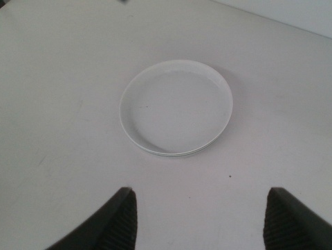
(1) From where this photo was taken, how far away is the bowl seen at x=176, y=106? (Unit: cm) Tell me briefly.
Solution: The z-distance from the camera to the bowl seen at x=176, y=106 is 53.3cm.
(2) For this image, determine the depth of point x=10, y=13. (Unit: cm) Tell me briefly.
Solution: Point x=10, y=13 lies at roughly 71.3cm from the camera.
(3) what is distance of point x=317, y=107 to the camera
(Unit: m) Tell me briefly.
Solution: The estimated depth of point x=317, y=107 from the camera is 0.501m.
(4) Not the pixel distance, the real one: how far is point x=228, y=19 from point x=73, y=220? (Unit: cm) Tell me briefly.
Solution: The direct distance between point x=228, y=19 and point x=73, y=220 works out to 45.5cm.
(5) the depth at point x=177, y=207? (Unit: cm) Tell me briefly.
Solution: Relative to the camera, point x=177, y=207 sits at a depth of 44.8cm.
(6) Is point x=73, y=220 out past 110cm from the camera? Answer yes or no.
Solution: no
